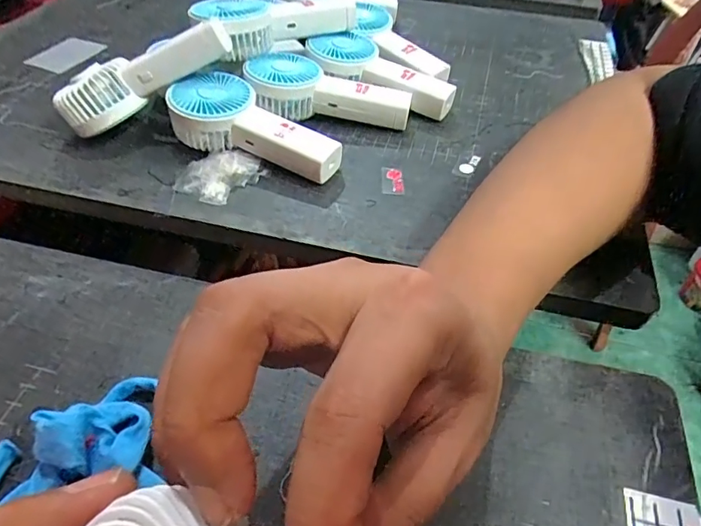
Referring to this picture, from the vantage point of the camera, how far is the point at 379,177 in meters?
0.362

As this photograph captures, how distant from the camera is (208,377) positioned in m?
0.106

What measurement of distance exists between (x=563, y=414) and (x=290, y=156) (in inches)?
9.51

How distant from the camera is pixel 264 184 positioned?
357 millimetres

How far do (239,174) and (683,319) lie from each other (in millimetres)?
1364

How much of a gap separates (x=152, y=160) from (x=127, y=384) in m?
0.197

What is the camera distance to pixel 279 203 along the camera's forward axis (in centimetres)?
34.0

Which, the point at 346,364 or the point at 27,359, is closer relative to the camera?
the point at 346,364

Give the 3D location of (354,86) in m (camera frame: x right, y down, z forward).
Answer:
(0.004, -0.145, 0.393)

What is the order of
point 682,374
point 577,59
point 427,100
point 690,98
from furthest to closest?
point 682,374 > point 577,59 > point 427,100 > point 690,98

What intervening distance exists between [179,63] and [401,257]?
22.1cm

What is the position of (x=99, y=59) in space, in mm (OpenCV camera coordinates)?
(-255, -208, 498)

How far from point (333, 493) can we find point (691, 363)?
138.5 centimetres

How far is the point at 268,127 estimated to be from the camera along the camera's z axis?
1.168 feet

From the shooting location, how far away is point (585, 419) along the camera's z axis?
0.767ft

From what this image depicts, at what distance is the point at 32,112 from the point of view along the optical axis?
42.1 cm

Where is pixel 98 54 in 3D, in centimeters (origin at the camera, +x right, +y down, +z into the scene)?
(-25.5, -21.1, 49.6)

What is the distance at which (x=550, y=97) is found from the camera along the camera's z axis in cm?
44.7

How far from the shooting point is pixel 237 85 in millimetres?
378

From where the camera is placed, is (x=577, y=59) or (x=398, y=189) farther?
(x=577, y=59)

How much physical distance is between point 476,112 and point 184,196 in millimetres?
258

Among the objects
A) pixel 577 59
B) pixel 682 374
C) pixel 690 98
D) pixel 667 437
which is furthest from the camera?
pixel 682 374

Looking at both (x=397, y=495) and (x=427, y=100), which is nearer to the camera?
(x=397, y=495)
